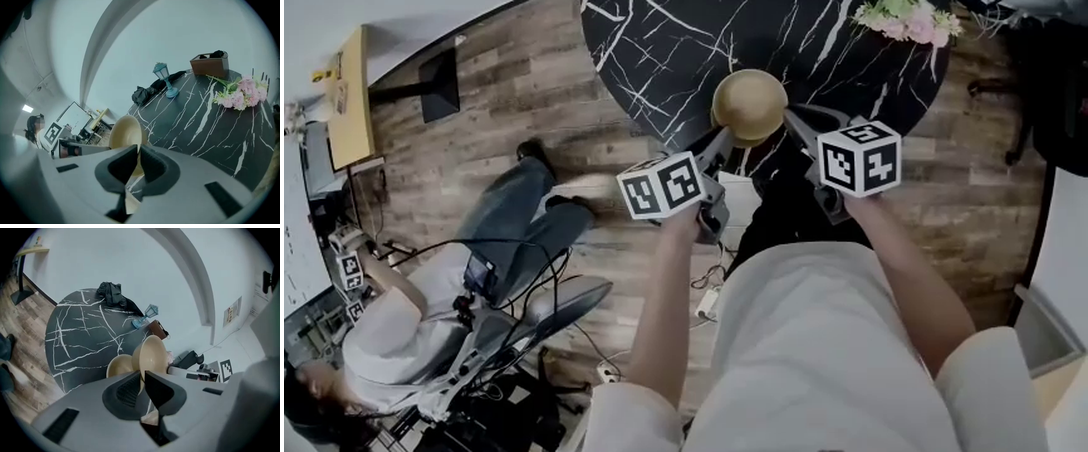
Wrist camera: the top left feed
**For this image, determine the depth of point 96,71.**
83.4 centimeters

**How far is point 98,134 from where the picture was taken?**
248.6 centimeters

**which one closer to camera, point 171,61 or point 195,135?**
Point 195,135

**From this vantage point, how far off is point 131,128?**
17.4 centimeters

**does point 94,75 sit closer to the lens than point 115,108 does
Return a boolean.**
True

